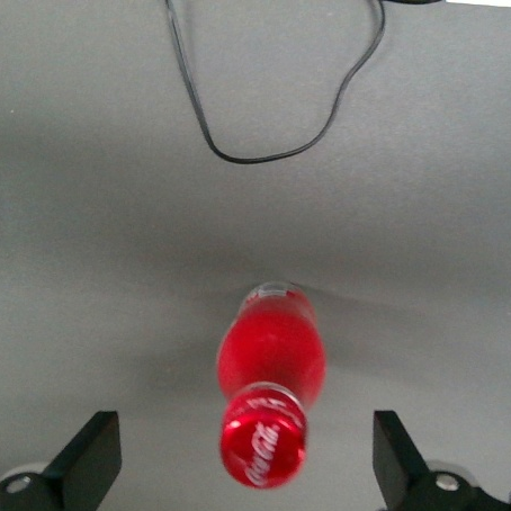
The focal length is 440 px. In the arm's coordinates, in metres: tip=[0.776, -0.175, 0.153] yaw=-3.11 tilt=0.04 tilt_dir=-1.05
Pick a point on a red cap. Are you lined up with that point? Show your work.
Red cap: at (263, 449)
Where the gripper would land: (241, 419)
Gap right in the picture ≈ 0.010 m
Gap up in the picture ≈ 0.008 m, after correcting for the viewing angle (in raw pixels, the point is below the landing spot)
Picture right, in the arm's axes = (cos(yaw), sin(yaw)) = (cos(-3.11), sin(-3.11)) = (-1.000, -0.032)
Picture up, in the arm's axes = (-sin(yaw), cos(yaw)) = (0.032, -1.000)
Move = gap right × picture right + gap up × picture up = 0.010 × (-1.000, -0.032) + 0.008 × (0.032, -1.000) = (-0.010, -0.008) m
New position = tip + move = (0.776, -0.175) + (-0.010, -0.008) = (0.766, -0.183) m
Distance to move = √((-0.010)² + (-0.008)²) = 0.013 m
Lined up (within 0.02 m)? 0.013 < 0.02, so yes
